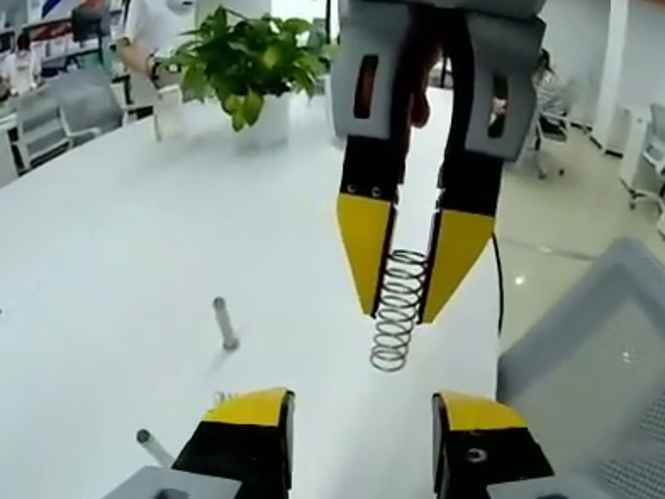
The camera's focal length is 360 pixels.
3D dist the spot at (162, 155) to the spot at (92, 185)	20 centimetres
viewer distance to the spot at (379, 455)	24 centimetres
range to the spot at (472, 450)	7 centimetres
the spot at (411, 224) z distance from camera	51 centimetres
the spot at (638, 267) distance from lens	19 centimetres
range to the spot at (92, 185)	65 centimetres
